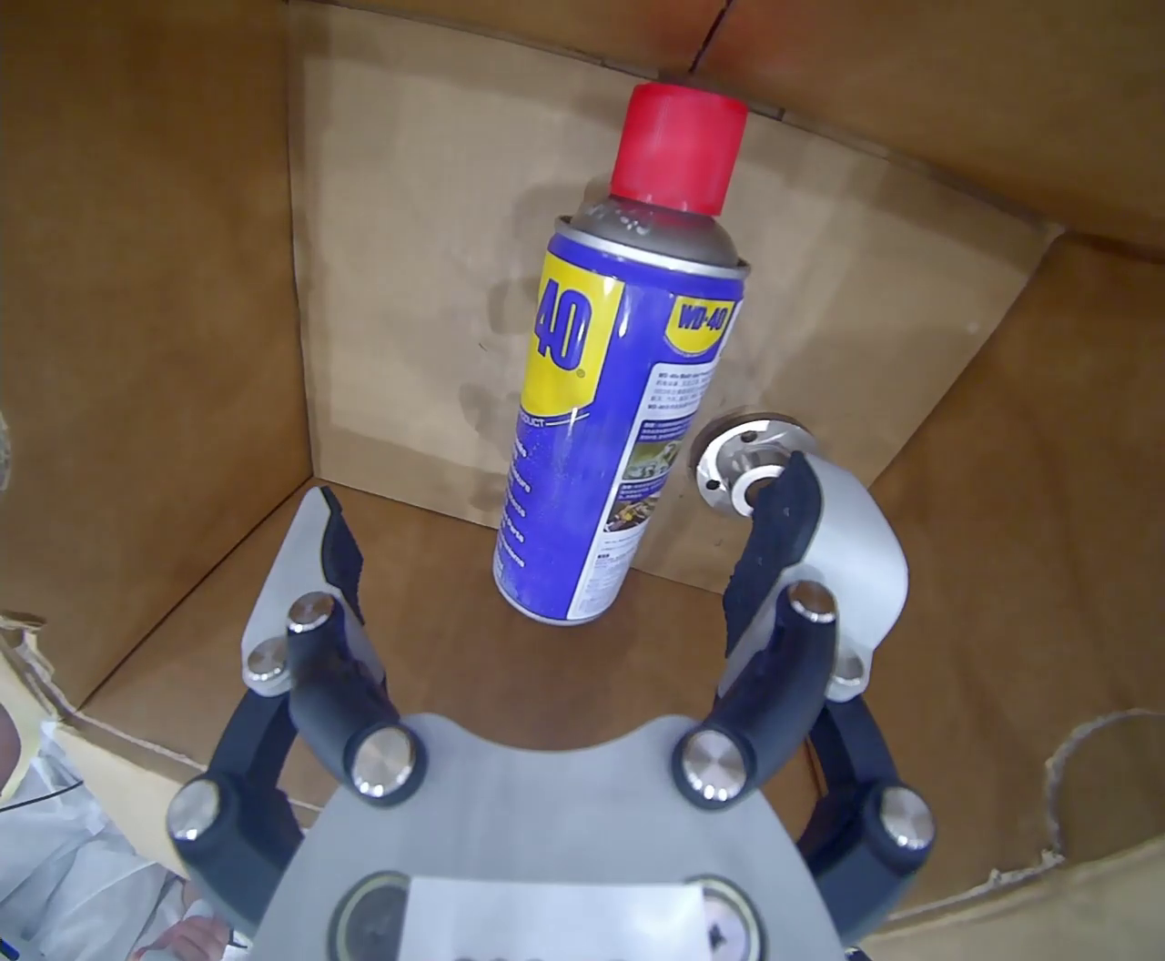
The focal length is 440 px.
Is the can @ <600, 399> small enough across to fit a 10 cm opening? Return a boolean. true
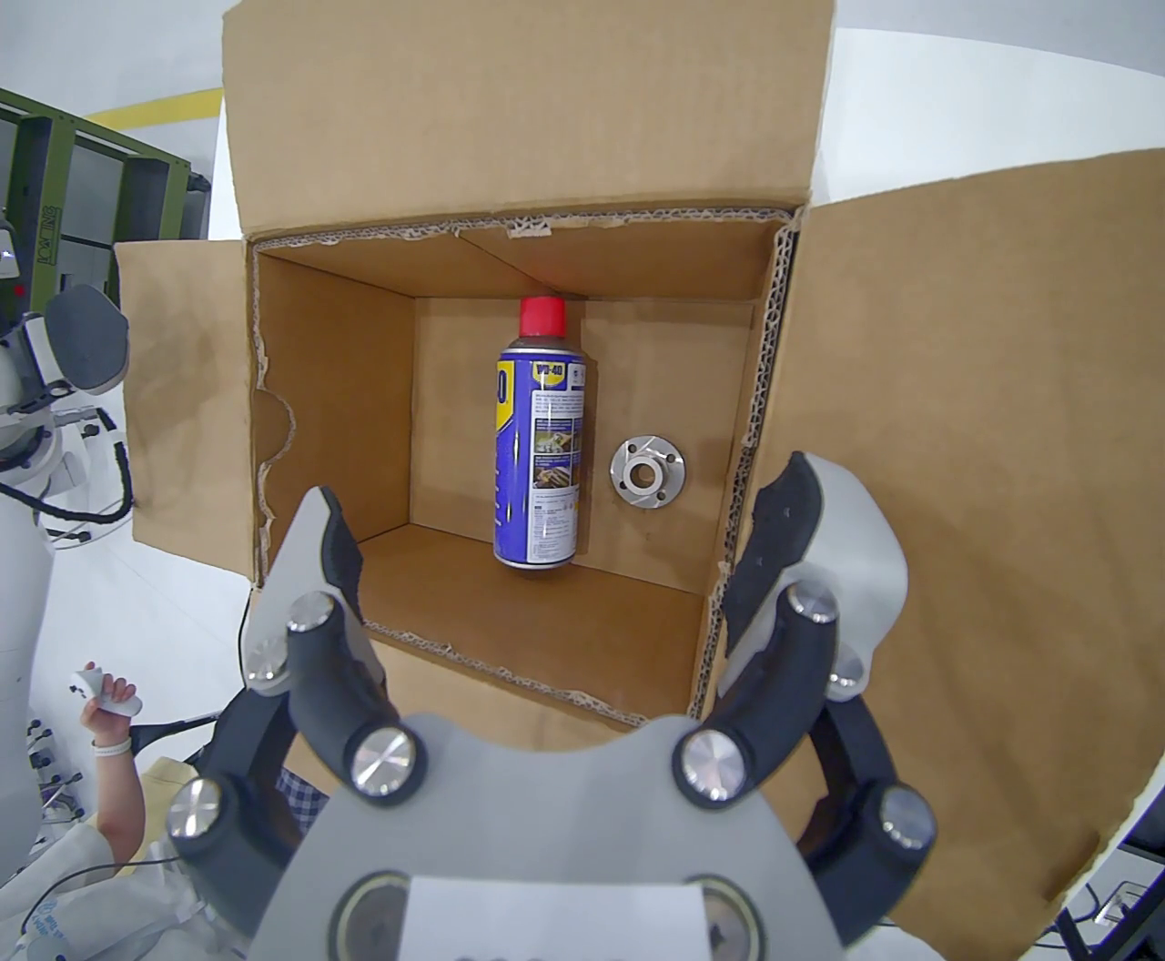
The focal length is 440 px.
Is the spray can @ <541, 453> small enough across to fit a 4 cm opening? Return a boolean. false
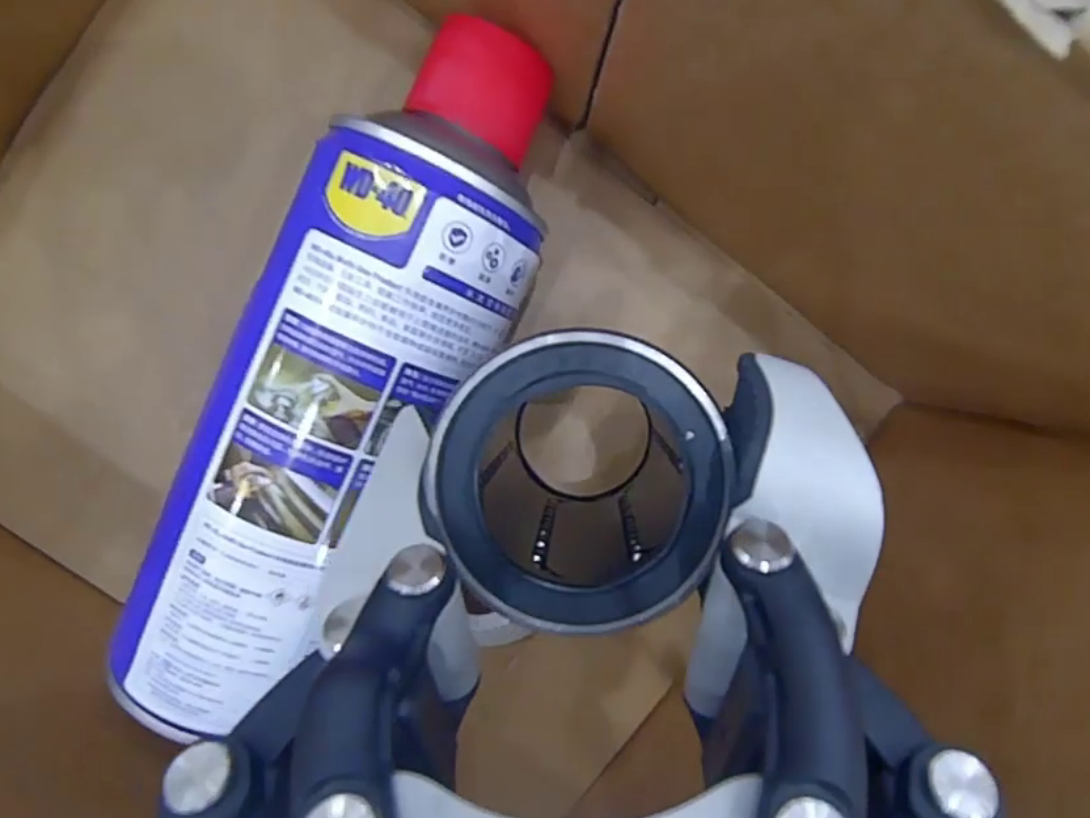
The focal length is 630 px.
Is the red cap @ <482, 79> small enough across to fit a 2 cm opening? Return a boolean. false
